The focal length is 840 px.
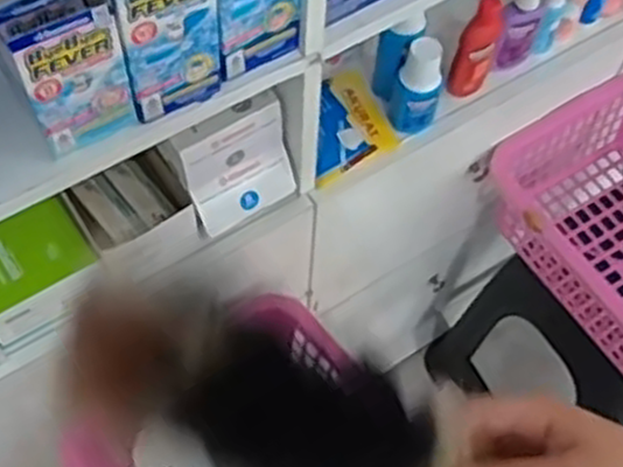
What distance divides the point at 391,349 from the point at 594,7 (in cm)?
72.7

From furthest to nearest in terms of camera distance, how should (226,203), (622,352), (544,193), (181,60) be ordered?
(544,193) > (622,352) > (226,203) > (181,60)

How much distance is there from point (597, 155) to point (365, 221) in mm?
417

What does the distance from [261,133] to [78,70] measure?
0.828 feet

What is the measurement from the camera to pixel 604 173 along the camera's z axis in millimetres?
1216

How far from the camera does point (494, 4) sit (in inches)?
35.37

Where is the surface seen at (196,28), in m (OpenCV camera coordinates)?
(-0.085, -0.150, 0.638)

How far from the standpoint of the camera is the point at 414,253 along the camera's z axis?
143.3 cm

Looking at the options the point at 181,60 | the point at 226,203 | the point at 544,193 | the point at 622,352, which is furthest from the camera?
the point at 544,193

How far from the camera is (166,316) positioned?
0.967ft

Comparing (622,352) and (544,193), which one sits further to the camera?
(544,193)

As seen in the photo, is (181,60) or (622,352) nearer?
(181,60)

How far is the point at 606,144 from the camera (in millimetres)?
1215

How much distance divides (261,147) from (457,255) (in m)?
0.62

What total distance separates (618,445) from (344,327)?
3.610ft

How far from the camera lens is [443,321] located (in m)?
1.52

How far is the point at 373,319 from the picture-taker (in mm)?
1528

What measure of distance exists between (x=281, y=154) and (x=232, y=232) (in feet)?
0.32

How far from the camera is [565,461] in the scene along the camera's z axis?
1.274 feet

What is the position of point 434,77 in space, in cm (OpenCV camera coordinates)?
(12.9, -16.1, 89.9)

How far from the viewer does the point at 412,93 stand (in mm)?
914

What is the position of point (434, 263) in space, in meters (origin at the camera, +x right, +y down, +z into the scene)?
(0.208, 0.052, 1.419)

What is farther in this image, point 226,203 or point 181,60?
point 226,203
